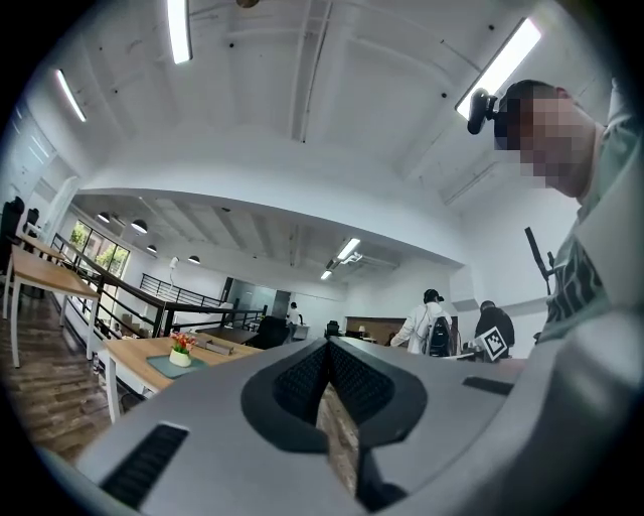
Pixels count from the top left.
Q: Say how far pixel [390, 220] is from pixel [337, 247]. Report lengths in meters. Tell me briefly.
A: About 3.11 m.
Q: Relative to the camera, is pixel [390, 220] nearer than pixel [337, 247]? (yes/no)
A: Yes.
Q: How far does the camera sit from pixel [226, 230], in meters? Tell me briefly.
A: Around 4.95 m.
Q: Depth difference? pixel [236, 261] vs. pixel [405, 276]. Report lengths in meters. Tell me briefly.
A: About 2.90 m.
